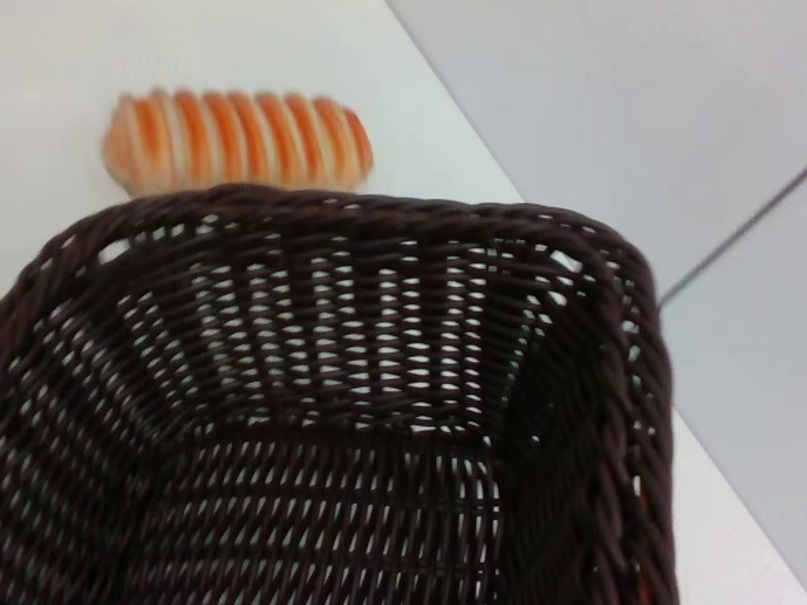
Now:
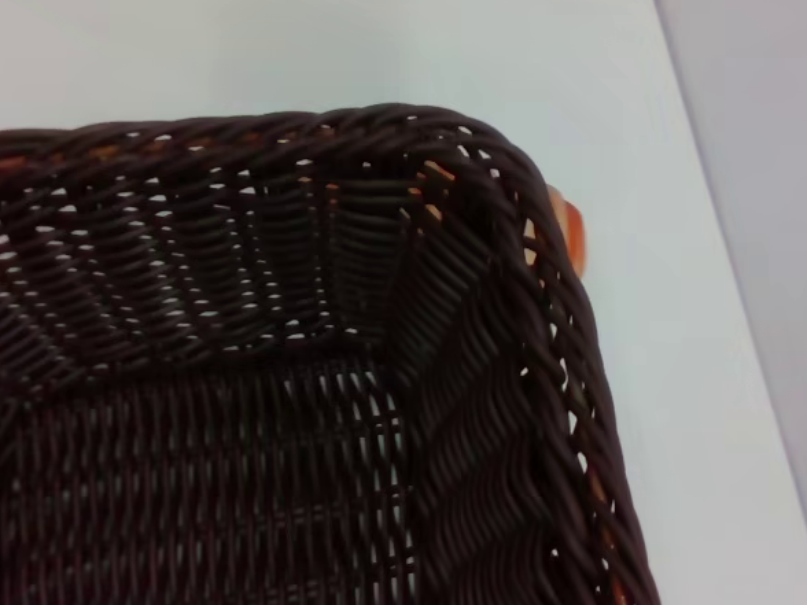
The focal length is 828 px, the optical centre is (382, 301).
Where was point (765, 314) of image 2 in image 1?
[518, 169]
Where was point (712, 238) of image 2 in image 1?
[460, 124]
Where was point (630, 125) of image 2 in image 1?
[367, 52]
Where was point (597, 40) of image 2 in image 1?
out of view
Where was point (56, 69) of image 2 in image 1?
out of view
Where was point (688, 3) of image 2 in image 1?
out of view
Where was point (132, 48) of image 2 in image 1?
out of view
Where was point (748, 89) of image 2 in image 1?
out of view
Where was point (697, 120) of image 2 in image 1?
[417, 35]
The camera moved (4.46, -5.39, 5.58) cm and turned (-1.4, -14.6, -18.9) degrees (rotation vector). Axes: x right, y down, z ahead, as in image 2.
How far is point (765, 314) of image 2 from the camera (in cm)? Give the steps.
Match in image 1: (518, 169)
Lens distortion: small
Without the rotation = (518, 169) rotated by (1.4, 14.6, 18.9) degrees = (790, 229)
Disparity in y = 229 - 314 = -85 px
Pixels from centre = 229 - 301 = -72 px
Depth = (focal length × move down - pixels from centre × move ahead) / disparity = (828 × (-5.39) - (-72) × 5.58) / (-85) = (-4462.92 - (-401.76)) / (-85) = -4061.16 / (-85) = 47.8 cm
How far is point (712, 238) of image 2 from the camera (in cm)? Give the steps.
Match in image 1: (460, 124)
Lens distortion: small
Without the rotation = (460, 124) rotated by (1.4, 14.6, 18.9) degrees = (743, 164)
Disparity in y = 164 - 238 = -74 px
Pixels from centre = 164 - 301 = -137 px
Depth = (focal length × move down - pixels from centre × move ahead) / disparity = (828 × (-5.39) - (-137) × 5.58) / (-74) = (-4462.92 - (-764.46)) / (-74) = -3698.46 / (-74) = 50.0 cm
